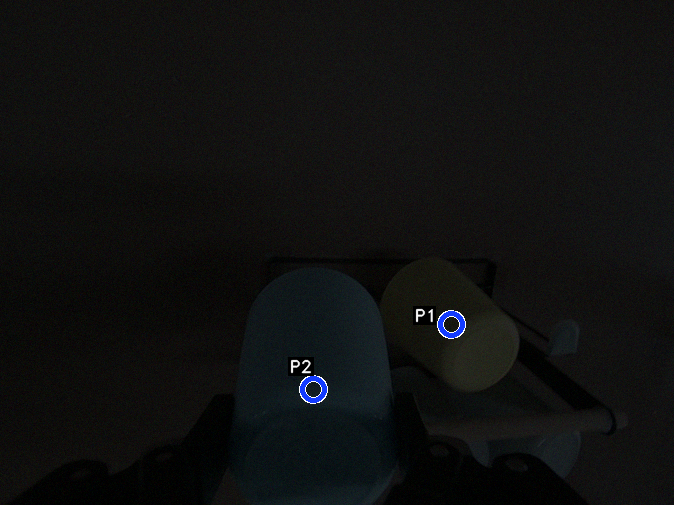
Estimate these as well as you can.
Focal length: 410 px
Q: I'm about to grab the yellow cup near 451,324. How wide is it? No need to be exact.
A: 7cm
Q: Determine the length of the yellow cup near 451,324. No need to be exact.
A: 11cm
